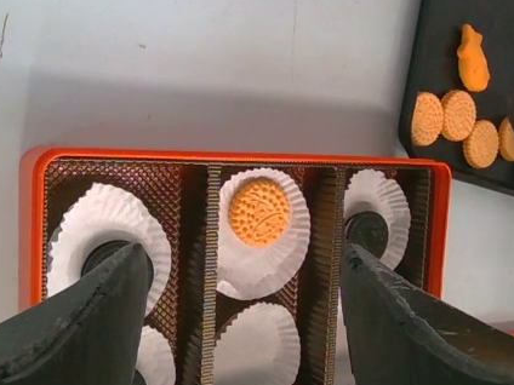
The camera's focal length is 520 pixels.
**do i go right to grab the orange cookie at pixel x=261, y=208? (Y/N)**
Y

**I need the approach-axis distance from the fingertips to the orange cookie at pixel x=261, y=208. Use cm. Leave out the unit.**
15.0

